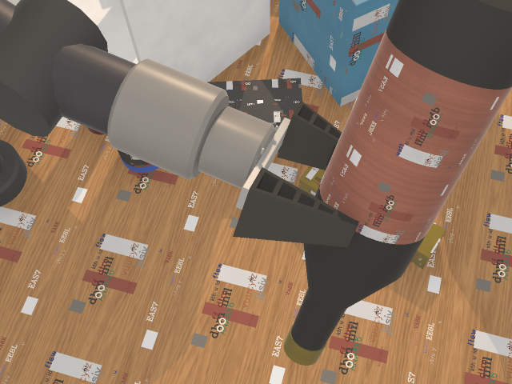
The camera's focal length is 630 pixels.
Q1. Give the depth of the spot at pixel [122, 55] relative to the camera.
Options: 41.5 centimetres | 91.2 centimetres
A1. 91.2 centimetres

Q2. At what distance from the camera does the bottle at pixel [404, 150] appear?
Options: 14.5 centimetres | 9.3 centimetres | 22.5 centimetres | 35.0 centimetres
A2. 35.0 centimetres

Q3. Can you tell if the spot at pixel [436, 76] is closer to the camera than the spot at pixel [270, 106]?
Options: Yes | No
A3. Yes

